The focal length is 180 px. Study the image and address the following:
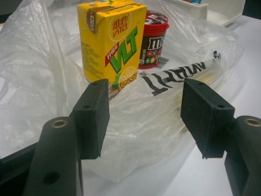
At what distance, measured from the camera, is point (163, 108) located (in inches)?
5.84

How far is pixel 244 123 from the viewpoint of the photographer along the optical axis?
0.068 meters

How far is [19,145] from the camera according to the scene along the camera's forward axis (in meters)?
0.165

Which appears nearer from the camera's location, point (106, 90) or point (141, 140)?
point (106, 90)

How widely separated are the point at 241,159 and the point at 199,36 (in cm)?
28.1

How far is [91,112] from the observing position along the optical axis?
7.7cm

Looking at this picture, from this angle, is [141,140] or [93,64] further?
[93,64]

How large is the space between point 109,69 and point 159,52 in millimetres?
113

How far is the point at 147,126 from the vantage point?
13.8 centimetres

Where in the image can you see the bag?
[35,81]

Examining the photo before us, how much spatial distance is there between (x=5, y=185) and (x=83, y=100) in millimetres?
43

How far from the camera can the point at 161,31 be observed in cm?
25.0

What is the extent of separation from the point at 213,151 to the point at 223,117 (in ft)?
0.057

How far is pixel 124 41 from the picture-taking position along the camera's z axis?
197mm

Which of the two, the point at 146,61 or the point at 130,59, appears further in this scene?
the point at 146,61

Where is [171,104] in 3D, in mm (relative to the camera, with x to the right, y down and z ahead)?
(36, 6, 155)

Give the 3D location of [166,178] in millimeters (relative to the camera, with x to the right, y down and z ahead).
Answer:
(34, 75, 163)

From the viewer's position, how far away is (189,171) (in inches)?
6.71
